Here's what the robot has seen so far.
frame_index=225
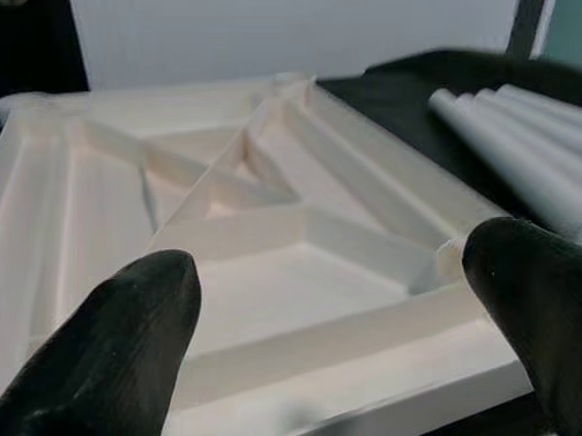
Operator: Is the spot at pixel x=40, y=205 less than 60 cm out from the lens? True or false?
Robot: true
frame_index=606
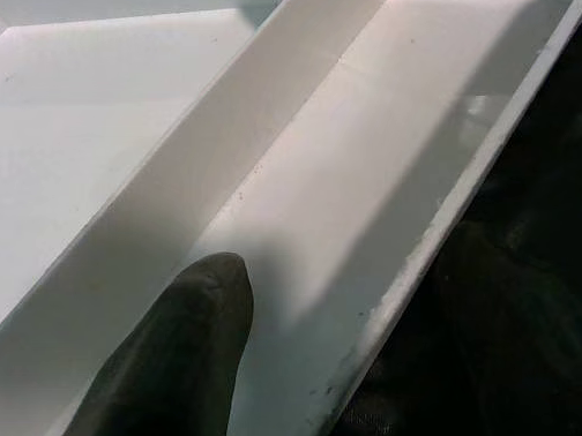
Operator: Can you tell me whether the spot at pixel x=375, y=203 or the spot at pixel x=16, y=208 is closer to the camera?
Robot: spot at pixel x=375, y=203
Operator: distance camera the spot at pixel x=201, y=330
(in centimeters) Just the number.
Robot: 7.0
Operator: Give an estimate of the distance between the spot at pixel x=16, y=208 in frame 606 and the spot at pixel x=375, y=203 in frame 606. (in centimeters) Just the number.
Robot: 13.7
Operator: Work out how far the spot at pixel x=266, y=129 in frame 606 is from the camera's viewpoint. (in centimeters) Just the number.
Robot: 14.1
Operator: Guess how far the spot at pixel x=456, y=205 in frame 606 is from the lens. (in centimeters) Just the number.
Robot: 8.2
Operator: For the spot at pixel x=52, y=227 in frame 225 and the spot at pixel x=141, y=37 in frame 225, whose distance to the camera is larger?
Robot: spot at pixel x=141, y=37 in frame 225
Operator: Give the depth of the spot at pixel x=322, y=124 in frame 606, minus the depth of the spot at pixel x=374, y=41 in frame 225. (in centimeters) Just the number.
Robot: -68.1
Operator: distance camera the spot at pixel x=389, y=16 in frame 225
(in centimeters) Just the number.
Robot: 81.4
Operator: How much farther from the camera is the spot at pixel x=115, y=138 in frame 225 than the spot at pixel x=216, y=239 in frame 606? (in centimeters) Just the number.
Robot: 27.0
